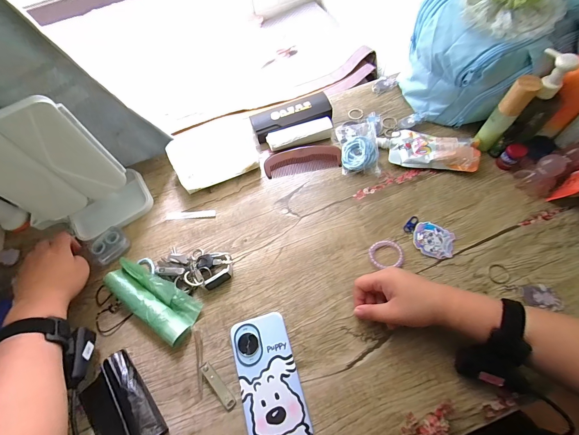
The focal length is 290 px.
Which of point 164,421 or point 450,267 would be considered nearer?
point 164,421

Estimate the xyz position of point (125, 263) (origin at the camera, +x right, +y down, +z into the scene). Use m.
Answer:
(-0.259, 0.072, 0.452)

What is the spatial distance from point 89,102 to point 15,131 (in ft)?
0.556

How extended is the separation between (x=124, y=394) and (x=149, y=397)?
0.031 meters

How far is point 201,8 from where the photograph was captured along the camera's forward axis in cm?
98.7

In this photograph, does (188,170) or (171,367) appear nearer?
(171,367)

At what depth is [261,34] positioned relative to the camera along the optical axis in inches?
41.14

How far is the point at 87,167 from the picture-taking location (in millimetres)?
427

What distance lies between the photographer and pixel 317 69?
0.947 meters

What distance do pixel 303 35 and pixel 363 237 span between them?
89.8cm

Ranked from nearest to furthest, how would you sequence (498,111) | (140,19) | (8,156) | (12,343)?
(12,343) → (8,156) → (498,111) → (140,19)

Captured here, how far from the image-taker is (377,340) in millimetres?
403

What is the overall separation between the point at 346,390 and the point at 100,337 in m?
0.369

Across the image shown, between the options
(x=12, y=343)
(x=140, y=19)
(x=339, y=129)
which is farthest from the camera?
(x=140, y=19)

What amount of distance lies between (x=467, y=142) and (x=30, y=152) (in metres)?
0.654

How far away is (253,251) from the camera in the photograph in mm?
480

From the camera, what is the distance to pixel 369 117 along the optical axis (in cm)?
58.3

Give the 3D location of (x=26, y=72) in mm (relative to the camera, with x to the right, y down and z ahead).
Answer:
(-378, -209, 412)

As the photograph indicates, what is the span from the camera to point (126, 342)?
1.416 ft

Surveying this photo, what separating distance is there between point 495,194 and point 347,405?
0.410m

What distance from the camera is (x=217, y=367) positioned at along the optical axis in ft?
1.326

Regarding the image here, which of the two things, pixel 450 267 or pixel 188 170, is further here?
pixel 188 170

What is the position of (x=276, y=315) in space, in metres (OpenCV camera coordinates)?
(-0.020, 0.145, 0.424)
